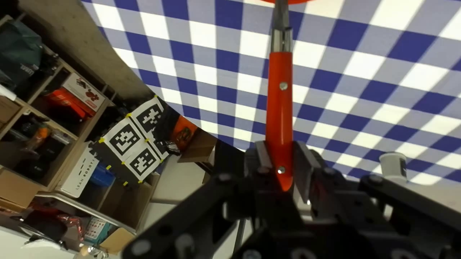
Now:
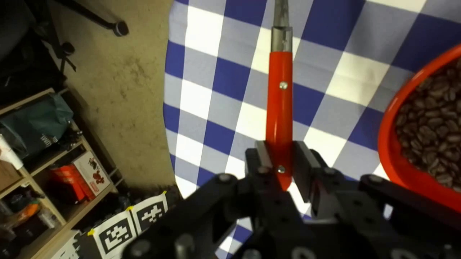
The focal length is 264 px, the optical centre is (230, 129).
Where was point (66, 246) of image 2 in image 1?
[84, 154]
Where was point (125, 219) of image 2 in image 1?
[128, 125]
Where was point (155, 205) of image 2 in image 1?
[151, 108]
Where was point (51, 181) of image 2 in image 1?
[51, 106]
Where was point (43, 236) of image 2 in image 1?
[63, 152]
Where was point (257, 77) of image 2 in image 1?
out of view
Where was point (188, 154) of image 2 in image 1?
[112, 24]
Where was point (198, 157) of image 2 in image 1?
[121, 25]
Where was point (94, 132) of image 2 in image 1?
[71, 53]
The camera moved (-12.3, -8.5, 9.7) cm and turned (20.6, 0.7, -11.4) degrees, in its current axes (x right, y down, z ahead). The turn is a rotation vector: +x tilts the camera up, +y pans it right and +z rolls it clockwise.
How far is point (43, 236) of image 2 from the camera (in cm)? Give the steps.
Match in image 1: (63, 152)
Lens distortion: small
With the camera's turn undone = (63, 152) rotated by (-20.6, -0.7, 11.4) degrees = (34, 216)
Parallax in y = 216 - 236 = -20 px
Pixels from centre = 216 - 129 = 87 px
Depth = (focal length * move down - pixels from centre * move ahead) / parallax = (264 * (-8.5) - 87 * 9.7) / (-20) = (-2244 - 843.9) / (-20) = -3087.9 / (-20) = 154.4 cm
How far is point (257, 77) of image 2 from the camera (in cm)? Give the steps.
Match in image 1: out of view, so can't triangulate
Estimated depth ≈ 29.0 cm
